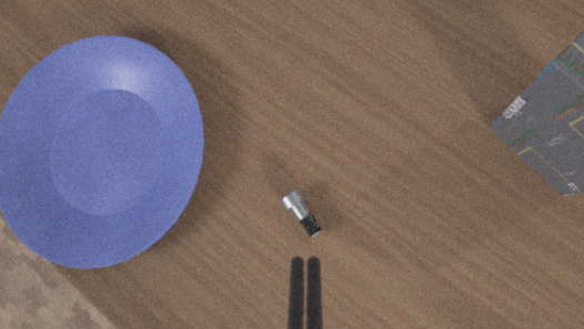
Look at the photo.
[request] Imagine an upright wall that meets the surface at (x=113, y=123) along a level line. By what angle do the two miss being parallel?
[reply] 90°.
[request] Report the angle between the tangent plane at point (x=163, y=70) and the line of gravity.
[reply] 65°.
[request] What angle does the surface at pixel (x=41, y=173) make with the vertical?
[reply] 66°.
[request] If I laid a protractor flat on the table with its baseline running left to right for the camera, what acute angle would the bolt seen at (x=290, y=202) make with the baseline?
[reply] 56°.
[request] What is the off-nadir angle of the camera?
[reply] 15°.
